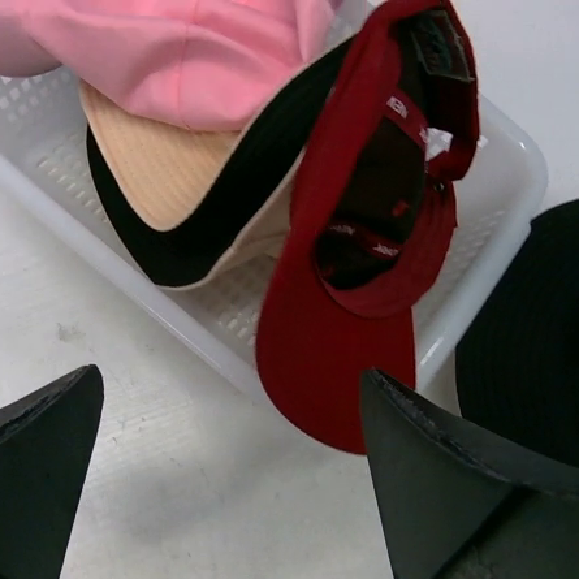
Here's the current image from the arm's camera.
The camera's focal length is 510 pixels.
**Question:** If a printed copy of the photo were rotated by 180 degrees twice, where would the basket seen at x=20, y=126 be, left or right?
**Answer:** Left.

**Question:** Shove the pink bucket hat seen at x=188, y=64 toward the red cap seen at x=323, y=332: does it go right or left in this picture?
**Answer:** Right.

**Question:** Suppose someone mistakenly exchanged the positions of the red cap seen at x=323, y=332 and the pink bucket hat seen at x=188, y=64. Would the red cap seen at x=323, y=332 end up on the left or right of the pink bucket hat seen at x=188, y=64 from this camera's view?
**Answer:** Left.

